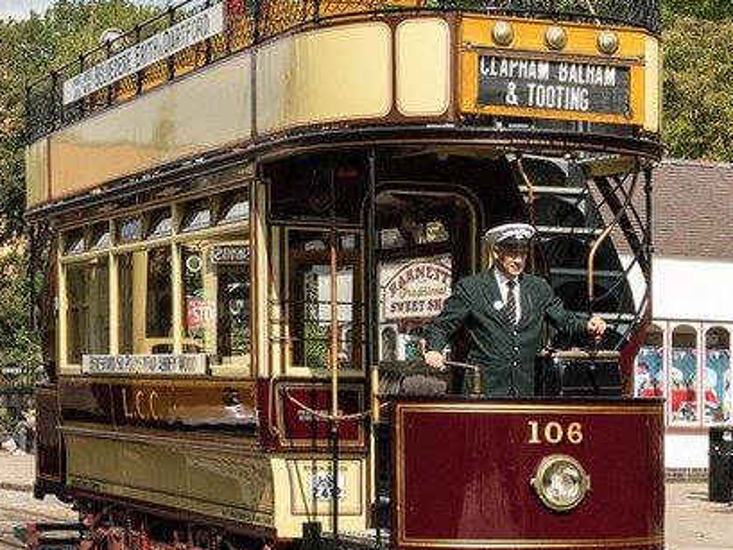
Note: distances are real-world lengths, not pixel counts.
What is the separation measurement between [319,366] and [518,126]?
2.03 meters

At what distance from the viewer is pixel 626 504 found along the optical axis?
11354 millimetres

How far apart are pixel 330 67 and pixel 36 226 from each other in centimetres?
639

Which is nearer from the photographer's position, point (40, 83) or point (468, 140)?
point (468, 140)

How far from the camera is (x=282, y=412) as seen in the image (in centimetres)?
1223

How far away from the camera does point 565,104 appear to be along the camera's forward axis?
1177cm

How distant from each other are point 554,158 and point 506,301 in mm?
1129

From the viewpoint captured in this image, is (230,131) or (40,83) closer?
(230,131)

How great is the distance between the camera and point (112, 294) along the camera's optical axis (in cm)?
1510

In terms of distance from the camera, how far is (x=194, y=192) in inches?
529

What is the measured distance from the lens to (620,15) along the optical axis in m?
12.2

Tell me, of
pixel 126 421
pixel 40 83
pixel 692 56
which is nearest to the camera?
pixel 126 421

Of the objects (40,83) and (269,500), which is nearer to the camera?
(269,500)

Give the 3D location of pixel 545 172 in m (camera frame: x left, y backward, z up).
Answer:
(-1.06, -12.28, 0.61)

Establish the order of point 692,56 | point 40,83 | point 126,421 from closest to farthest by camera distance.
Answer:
1. point 126,421
2. point 40,83
3. point 692,56

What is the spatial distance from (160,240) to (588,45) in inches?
141

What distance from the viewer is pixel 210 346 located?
13154 mm

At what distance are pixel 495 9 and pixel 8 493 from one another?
17.2m

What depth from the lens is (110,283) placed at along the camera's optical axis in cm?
1516

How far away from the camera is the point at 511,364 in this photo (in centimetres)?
1148

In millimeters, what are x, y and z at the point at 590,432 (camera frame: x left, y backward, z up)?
(-1201, -11257, -849)

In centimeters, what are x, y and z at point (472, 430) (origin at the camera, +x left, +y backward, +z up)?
(-56, -1100, -83)

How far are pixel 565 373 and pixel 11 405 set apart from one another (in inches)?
1228
